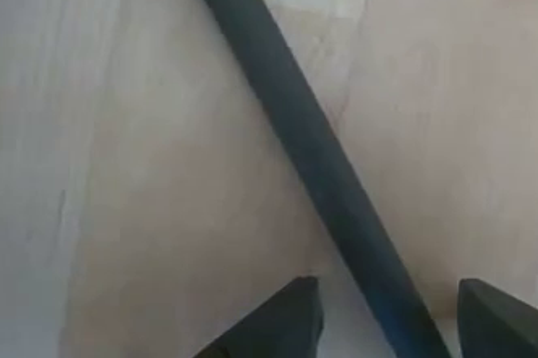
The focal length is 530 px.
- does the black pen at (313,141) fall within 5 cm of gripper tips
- yes
